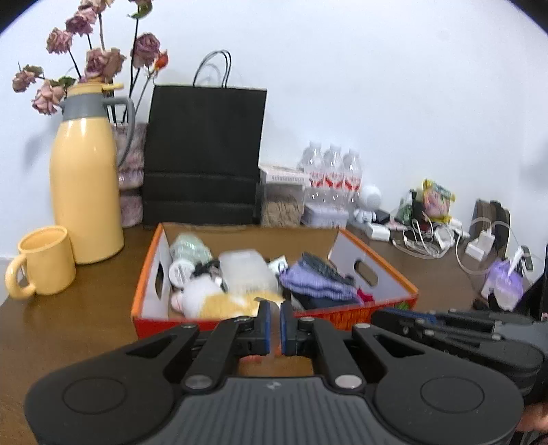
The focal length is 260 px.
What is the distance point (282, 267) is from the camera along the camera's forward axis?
372 millimetres

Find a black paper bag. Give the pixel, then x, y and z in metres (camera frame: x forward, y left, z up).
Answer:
(206, 154), at (0.507, 0.148, 0.199)

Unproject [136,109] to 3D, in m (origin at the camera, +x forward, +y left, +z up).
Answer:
(0.500, 0.346, 0.345)

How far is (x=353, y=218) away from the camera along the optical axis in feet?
2.495

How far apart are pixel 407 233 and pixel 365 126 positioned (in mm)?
361

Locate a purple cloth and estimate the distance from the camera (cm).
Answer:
(315,281), 31.0 cm

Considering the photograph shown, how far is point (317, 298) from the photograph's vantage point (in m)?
0.291

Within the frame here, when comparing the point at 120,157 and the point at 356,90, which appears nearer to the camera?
the point at 120,157

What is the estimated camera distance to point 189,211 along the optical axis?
54.5 centimetres

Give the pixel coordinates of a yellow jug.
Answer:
(86,192)

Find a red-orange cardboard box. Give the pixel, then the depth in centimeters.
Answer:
(151, 274), 27.0 centimeters

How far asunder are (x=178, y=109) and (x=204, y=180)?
0.173m

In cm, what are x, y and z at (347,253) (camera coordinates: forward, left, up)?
(45.0, -13.1, -1.2)

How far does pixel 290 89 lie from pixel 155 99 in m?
0.349

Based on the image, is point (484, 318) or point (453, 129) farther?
point (453, 129)

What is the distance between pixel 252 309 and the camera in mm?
257

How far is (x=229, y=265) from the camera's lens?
13.35 inches

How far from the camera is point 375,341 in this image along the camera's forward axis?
80 mm

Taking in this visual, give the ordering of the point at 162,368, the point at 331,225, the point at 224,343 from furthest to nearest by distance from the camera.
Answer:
1. the point at 331,225
2. the point at 224,343
3. the point at 162,368

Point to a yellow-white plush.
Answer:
(223,303)

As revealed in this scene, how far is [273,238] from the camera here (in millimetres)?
450

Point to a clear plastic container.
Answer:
(245, 270)

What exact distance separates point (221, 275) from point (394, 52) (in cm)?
84.6
